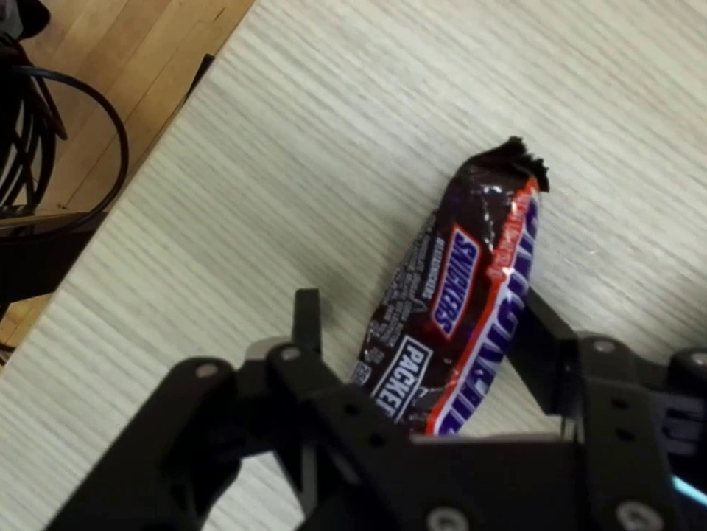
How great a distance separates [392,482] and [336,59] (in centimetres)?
13.4

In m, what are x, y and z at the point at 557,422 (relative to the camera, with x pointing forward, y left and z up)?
(0.179, -0.065, -0.050)

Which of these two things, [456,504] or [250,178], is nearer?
[456,504]

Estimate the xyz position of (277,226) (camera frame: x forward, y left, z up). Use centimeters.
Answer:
(17.5, 2.5, 1.3)

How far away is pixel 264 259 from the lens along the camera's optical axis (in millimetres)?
176

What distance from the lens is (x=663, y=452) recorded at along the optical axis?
0.088 metres

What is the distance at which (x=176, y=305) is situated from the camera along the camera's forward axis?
179 millimetres

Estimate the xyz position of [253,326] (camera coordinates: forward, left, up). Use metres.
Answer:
(0.178, 0.034, -0.020)

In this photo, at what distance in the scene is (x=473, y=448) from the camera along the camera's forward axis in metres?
0.097

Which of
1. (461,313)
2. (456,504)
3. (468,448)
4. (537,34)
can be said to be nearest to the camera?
(456,504)

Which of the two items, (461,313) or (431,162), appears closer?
(461,313)

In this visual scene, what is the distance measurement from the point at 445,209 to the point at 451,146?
0.110 feet

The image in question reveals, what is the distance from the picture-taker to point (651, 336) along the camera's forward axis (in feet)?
0.573

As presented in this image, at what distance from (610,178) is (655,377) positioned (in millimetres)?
70

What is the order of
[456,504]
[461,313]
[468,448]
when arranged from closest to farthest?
[456,504] → [468,448] → [461,313]

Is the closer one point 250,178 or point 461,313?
point 461,313

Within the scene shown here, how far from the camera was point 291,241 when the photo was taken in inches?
6.91

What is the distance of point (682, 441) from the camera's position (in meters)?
0.122

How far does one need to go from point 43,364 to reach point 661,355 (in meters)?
0.204

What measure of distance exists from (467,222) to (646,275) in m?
0.069

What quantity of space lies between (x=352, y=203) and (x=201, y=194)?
0.164 feet

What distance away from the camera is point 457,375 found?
0.140 metres

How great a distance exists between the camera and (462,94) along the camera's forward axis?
17.0cm
